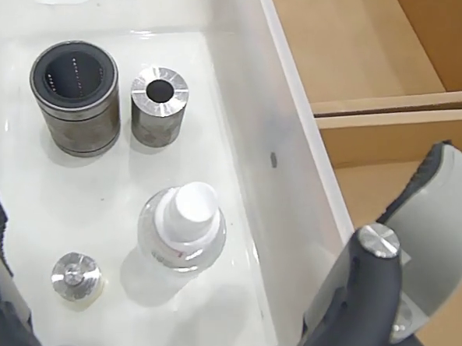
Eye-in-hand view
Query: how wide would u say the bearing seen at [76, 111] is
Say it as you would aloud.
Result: Forty-seven millimetres
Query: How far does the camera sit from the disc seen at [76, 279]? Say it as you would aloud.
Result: One hundred ninety-six millimetres
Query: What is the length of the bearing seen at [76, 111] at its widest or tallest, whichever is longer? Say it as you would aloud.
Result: Seventy-nine millimetres
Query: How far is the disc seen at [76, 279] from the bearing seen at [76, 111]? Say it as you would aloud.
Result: Ninety-two millimetres
